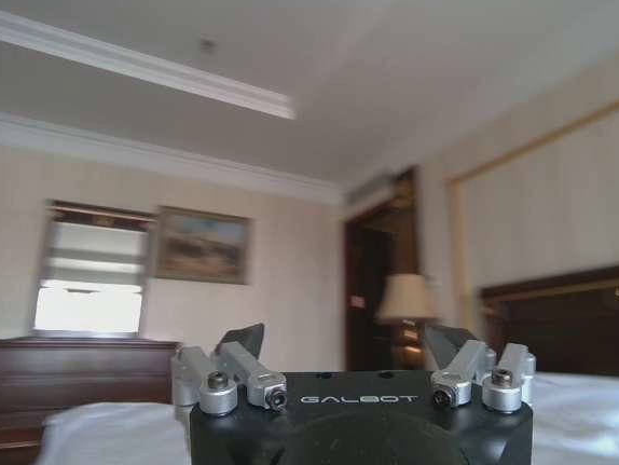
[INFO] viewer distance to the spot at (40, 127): 330.3 cm
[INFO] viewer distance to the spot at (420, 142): 336.3 cm
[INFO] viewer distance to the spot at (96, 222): 327.8 cm
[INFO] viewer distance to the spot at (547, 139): 234.5 cm
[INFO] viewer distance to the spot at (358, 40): 243.7 cm
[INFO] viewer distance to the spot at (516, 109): 257.4 cm
